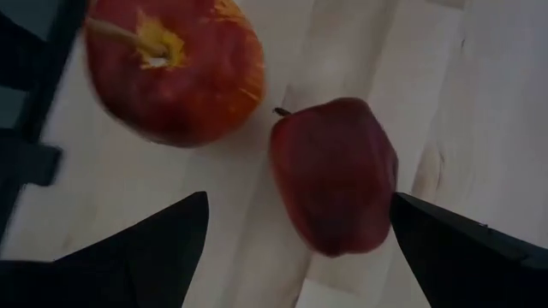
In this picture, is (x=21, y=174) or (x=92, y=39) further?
(x=21, y=174)

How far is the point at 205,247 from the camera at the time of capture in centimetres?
17.3

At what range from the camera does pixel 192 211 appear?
3.45 inches

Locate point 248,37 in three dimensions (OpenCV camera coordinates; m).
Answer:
(-0.011, -0.047, 0.110)

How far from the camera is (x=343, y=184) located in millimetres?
112

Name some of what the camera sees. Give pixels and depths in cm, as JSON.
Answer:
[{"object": "red-and-yellow apple", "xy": [171, 73], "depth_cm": 10.0}, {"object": "dark maroon apple", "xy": [333, 174], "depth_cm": 11.2}]

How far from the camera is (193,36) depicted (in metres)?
0.100

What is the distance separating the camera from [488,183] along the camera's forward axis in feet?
0.543

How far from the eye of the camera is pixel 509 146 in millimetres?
166

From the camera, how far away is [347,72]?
17.5 cm

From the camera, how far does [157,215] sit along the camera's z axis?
83 mm

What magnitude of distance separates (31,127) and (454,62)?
0.278 m

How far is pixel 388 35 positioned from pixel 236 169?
12.8 cm

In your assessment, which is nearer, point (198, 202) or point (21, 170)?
point (198, 202)

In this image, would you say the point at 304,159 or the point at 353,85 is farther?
the point at 353,85

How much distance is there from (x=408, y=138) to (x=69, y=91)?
22.3 centimetres

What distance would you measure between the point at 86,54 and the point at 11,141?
0.128 m

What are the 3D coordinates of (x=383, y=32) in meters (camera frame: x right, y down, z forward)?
(0.068, -0.078, 0.176)
